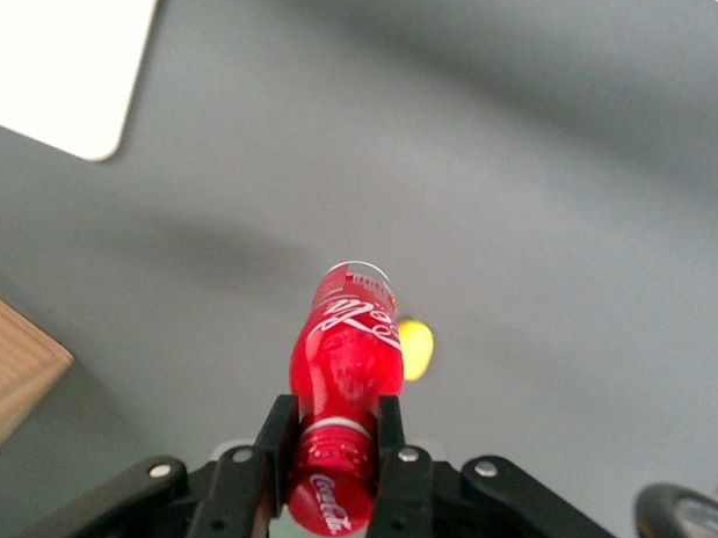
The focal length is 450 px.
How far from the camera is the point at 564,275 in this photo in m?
0.586

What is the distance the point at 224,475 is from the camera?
10.1 centimetres

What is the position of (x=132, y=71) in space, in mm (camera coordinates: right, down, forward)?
(-260, -228, 509)

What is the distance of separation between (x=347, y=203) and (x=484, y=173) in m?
0.173

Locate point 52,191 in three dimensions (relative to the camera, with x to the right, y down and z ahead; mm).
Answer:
(-375, -95, 542)

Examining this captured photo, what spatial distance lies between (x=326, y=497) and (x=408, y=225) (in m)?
0.463

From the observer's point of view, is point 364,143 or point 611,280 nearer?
point 364,143

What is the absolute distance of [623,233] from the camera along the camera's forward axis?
0.574m

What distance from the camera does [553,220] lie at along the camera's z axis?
567 mm

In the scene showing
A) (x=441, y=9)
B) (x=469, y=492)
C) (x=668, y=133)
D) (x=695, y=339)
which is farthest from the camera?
(x=695, y=339)

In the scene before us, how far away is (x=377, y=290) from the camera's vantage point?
0.205 meters

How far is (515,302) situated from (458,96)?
0.272 metres

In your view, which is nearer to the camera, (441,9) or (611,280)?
(441,9)

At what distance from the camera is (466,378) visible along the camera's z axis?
2.034 feet

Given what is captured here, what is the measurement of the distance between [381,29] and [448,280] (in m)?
0.312

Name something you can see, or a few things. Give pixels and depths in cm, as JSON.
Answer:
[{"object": "tray", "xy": [65, 70], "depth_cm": 50.7}]

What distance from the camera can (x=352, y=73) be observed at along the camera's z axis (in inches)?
20.36

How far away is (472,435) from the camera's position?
643 mm
